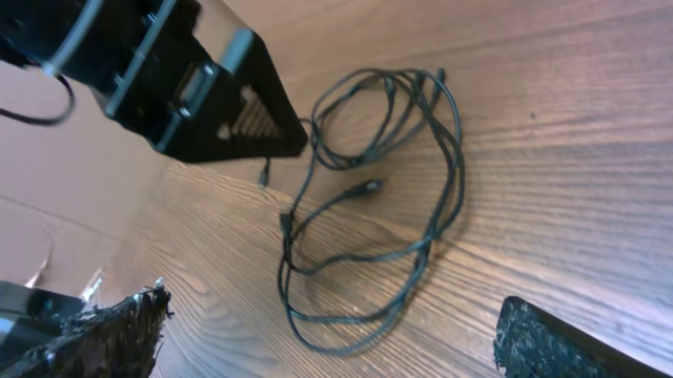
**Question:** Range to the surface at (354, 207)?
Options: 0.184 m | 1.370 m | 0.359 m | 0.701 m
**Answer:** 0.359 m

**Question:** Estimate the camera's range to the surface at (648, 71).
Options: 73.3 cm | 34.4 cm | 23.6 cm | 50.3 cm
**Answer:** 23.6 cm

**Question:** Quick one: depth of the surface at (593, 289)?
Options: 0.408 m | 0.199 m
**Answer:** 0.199 m

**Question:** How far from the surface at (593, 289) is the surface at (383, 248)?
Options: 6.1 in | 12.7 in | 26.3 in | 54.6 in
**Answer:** 6.1 in

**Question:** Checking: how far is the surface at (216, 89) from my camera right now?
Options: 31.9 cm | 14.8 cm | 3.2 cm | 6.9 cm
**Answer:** 14.8 cm

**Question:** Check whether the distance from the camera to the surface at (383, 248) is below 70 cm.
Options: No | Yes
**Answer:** Yes

